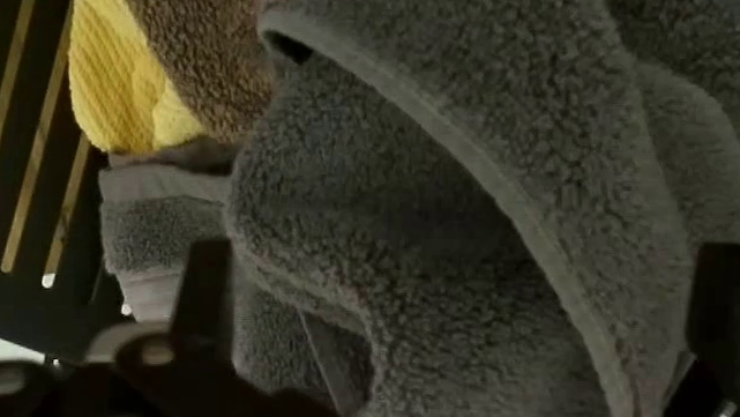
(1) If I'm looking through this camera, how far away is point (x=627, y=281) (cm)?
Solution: About 21.3 centimeters from the camera.
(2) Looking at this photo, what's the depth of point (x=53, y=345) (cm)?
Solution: Roughly 53.9 centimeters from the viewpoint.
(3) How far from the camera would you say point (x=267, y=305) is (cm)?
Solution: 34.8 centimeters from the camera.
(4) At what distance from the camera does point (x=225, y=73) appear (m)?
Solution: Point (x=225, y=73) sits about 0.323 meters away.
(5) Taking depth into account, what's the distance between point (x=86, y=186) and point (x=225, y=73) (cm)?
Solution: Straight line: 22.2 centimeters.
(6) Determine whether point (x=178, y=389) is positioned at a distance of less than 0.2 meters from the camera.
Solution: Yes
